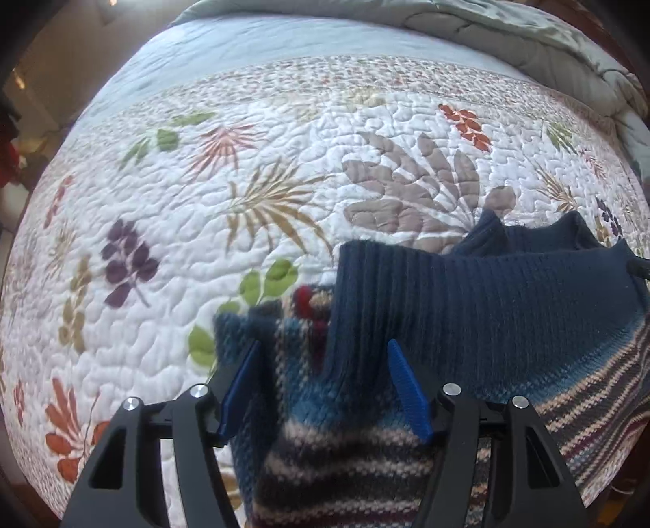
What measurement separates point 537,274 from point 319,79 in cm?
34.2

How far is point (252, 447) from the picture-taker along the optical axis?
0.328 ft

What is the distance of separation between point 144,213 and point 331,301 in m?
0.194

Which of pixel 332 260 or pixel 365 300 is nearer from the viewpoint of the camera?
pixel 365 300

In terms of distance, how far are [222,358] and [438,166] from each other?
22.4 centimetres

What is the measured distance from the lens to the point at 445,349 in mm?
115

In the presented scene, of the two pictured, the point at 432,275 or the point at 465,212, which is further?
the point at 465,212

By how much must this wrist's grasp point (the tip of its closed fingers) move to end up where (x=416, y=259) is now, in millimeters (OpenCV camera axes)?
(53, -45, 5)

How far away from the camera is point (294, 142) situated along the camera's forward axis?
0.209m

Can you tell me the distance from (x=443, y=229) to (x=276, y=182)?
13.5cm

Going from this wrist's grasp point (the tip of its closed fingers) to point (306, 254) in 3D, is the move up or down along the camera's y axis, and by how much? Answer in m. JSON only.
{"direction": "up", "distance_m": 0.050}

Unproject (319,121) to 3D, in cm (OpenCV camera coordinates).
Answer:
(-0.6, -15.9, 22.2)

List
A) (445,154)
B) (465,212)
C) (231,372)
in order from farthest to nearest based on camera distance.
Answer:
(445,154) → (465,212) → (231,372)

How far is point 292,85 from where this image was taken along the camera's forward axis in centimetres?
26.2

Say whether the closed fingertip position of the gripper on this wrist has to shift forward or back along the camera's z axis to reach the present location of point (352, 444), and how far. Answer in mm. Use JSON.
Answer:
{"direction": "back", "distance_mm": 29}

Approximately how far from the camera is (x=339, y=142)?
0.206 meters

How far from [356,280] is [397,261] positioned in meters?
0.026

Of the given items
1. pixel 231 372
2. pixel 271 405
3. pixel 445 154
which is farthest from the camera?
pixel 445 154

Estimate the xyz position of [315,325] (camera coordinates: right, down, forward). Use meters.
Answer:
(-0.005, 0.025, 0.126)

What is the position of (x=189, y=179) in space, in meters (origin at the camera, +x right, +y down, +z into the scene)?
(-0.127, -0.091, 0.198)

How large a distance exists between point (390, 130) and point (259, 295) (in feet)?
0.659

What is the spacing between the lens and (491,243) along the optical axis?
0.148 meters

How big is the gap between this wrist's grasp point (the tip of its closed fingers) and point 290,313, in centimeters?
2.4

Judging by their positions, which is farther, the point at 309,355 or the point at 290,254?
the point at 290,254

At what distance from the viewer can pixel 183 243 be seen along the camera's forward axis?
17.3 centimetres

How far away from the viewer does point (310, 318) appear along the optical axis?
0.434 feet

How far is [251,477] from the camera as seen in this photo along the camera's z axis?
9.2 cm
